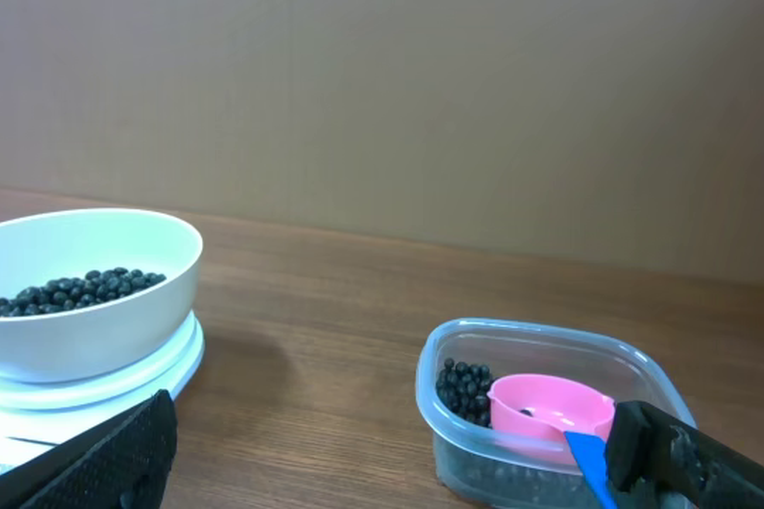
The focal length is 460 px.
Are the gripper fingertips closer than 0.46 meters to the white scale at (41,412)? yes
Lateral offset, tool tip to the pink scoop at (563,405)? 0.110 meters right
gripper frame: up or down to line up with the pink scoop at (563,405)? down
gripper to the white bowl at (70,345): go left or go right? left
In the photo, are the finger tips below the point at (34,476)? no
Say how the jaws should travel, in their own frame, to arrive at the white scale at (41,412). 0.225 meters left, 0.137 meters down and 0.144 meters forward
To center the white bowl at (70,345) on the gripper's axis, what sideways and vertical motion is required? 0.192 meters left and 0.087 meters down
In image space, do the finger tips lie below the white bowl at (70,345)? yes
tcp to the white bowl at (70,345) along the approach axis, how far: 0.144 meters
